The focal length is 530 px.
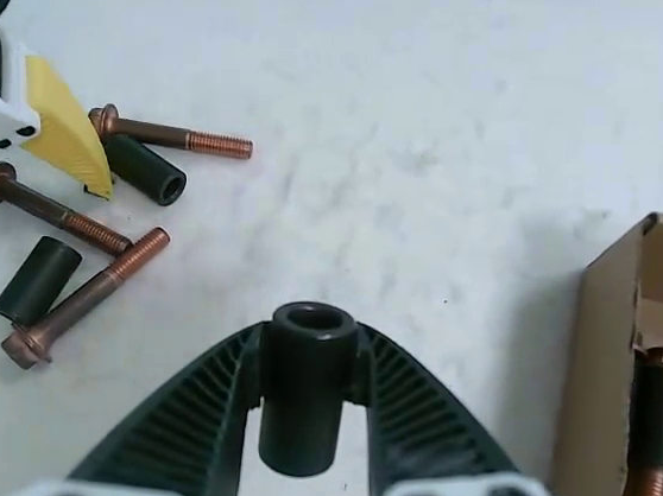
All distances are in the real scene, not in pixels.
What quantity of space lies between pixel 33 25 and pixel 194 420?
278mm

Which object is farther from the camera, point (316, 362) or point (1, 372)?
point (1, 372)

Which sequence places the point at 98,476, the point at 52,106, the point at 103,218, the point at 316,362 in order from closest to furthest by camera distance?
1. the point at 98,476
2. the point at 316,362
3. the point at 52,106
4. the point at 103,218

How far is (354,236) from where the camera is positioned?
0.795ft

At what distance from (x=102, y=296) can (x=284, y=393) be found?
0.125 meters

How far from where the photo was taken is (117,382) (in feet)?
0.693

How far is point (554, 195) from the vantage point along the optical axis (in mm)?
255

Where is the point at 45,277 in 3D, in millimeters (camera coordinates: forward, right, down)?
(210, -112, 11)

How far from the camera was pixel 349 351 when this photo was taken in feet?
0.398

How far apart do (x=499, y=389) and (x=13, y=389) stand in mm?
192

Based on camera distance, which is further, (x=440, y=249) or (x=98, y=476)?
(x=440, y=249)

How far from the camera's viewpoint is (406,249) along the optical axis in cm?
24.0

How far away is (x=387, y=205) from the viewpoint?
249 mm

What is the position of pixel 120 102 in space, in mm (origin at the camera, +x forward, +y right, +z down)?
(268, -105, -72)

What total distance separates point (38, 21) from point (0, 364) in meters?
0.186

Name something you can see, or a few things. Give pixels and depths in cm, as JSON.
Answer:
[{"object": "cardboard box", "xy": [613, 361], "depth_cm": 18.3}]

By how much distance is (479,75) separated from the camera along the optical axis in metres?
0.284

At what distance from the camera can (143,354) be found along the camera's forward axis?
0.216 metres
